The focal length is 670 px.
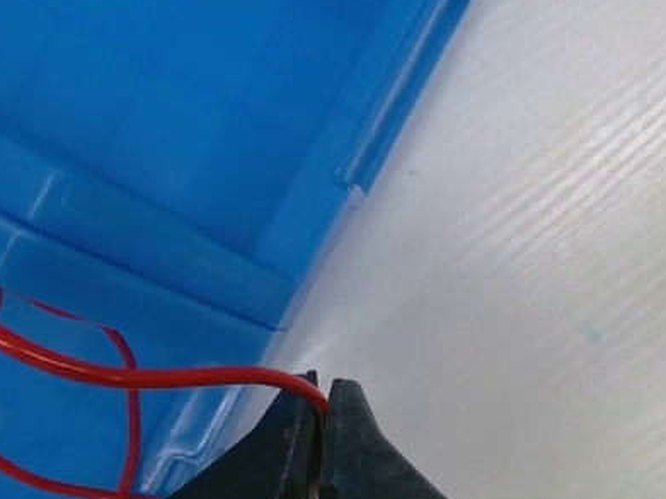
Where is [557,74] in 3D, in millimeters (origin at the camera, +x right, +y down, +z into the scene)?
(73, -57, 221)

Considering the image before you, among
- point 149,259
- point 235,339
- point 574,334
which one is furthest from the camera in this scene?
point 574,334

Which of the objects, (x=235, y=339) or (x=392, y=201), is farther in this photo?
(x=392, y=201)

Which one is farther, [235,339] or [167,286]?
[235,339]

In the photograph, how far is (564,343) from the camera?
21.0 cm

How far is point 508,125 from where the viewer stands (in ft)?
0.723

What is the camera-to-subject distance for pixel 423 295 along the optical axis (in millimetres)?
216

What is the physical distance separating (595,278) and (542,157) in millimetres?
43

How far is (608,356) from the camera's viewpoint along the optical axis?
0.209m

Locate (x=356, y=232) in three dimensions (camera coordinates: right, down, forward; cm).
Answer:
(0.8, -0.5, 22.0)

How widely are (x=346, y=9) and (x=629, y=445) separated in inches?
6.62

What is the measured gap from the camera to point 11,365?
219 millimetres

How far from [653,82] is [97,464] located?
0.219 meters

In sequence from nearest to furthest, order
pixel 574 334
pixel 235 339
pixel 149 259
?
pixel 149 259 < pixel 235 339 < pixel 574 334

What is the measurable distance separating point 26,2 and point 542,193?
18.3cm

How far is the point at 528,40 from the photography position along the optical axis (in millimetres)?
223

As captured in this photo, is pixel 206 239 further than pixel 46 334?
No

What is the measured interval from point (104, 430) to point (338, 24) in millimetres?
153

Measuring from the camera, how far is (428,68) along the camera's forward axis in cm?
19.2

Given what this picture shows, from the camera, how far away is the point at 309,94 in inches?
8.81

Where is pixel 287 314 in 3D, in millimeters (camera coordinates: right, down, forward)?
(-12, 17, 171)

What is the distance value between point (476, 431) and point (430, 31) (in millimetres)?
121

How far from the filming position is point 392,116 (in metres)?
0.183
